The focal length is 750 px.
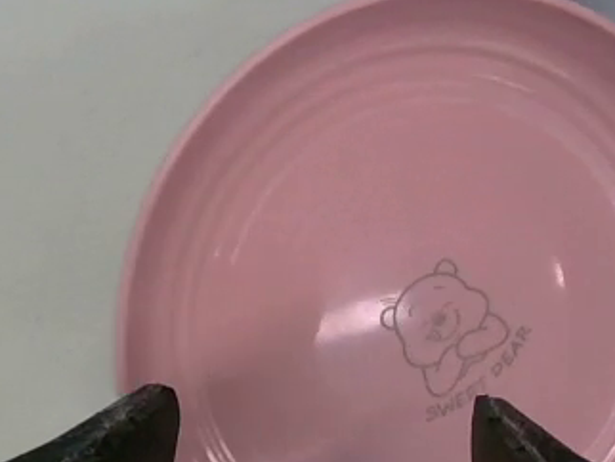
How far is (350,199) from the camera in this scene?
23.0 cm

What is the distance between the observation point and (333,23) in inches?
8.28

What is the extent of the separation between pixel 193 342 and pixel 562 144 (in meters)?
0.132

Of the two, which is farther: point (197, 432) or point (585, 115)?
point (585, 115)

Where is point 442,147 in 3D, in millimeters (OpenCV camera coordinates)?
(42, -25, 236)

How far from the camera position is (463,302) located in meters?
0.239

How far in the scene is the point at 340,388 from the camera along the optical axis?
0.230 meters

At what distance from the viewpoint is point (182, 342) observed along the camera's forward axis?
0.704 feet

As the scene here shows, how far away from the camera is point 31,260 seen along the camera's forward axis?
1.332 feet

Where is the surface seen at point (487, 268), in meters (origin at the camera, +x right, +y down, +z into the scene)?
(0.059, 0.012, 0.241)

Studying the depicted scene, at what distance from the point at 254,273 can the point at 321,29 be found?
71mm

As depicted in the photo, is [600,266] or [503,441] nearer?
[503,441]

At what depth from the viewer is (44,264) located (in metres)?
0.408

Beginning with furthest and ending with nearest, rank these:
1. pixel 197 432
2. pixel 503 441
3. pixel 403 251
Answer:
pixel 403 251, pixel 197 432, pixel 503 441

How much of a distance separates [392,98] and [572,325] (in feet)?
0.315

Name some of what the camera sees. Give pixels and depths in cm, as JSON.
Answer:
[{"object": "pink plate", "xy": [436, 298], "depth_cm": 23.7}]

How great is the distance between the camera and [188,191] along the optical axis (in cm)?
21.0

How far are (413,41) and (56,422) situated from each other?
26.8 cm
